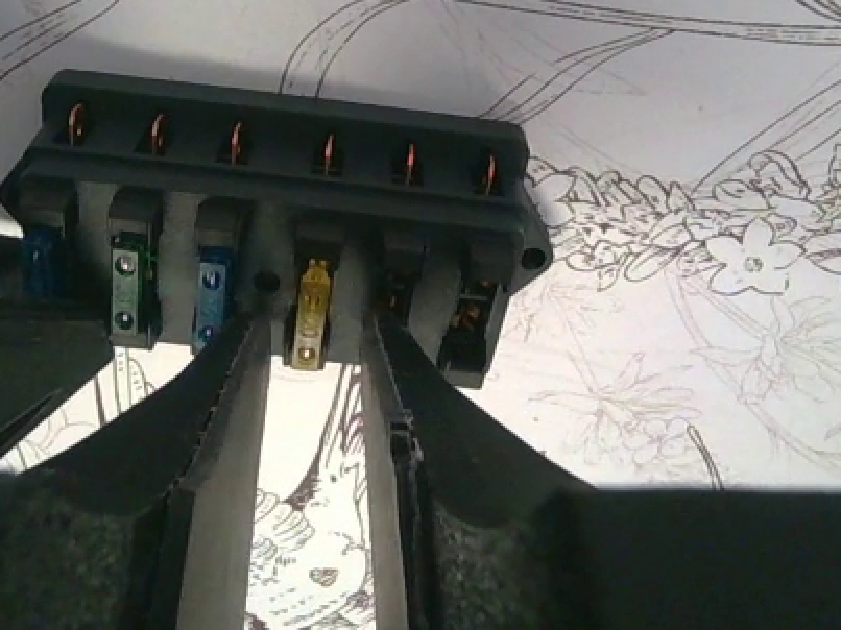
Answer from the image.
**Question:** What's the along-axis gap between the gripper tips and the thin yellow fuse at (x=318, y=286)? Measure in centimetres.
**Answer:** 0.6 cm.

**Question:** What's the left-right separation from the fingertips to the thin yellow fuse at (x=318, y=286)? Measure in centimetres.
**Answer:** 0.5 cm right.

